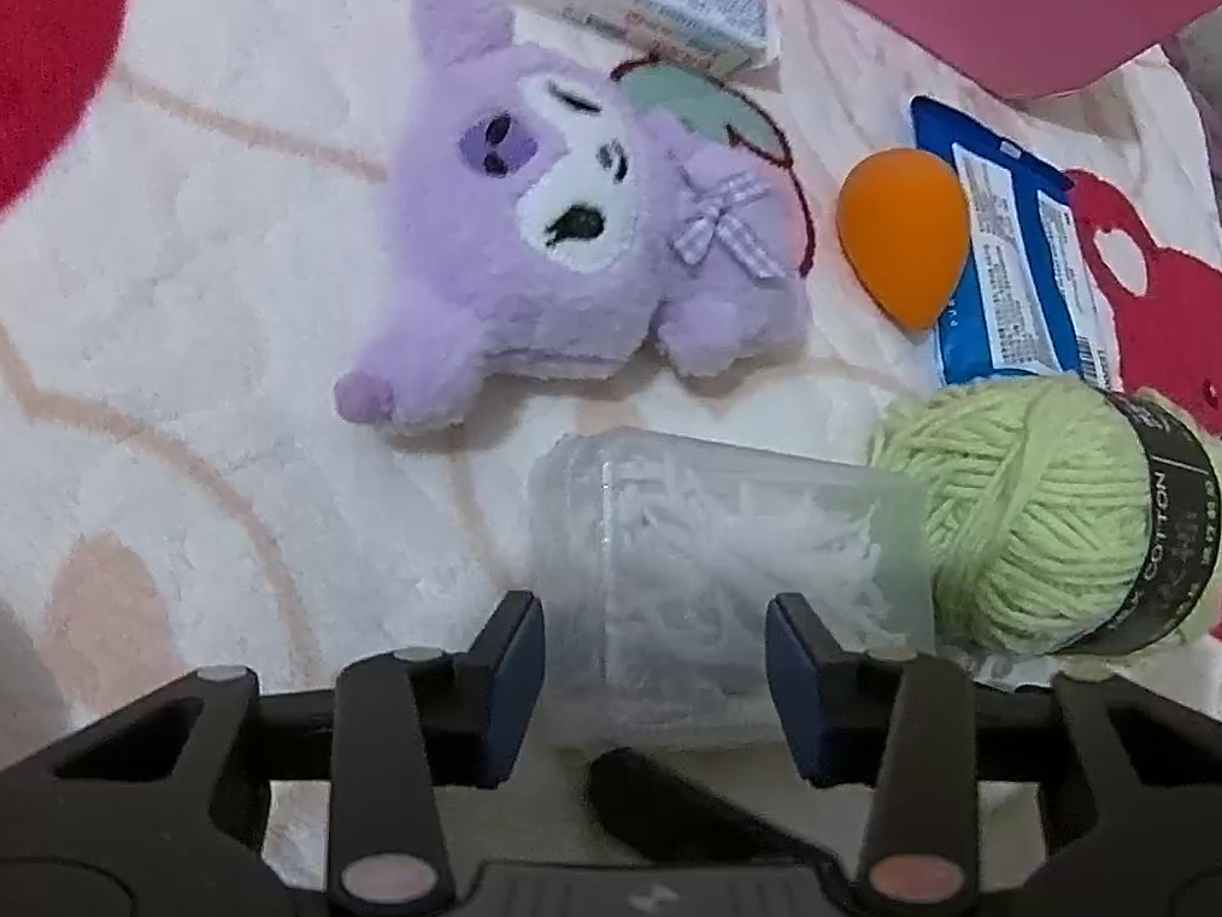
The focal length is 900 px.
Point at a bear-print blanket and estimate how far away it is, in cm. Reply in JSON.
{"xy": [46, 64], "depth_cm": 14.9}
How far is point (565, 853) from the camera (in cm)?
15.7
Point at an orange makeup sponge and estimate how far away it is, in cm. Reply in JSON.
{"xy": [903, 206], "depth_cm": 24.1}
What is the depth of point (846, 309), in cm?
25.0
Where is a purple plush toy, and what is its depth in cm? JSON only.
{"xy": [562, 228], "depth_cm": 16.8}
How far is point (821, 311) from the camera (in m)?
0.244
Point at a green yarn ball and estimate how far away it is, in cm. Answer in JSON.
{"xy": [1030, 472], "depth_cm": 18.5}
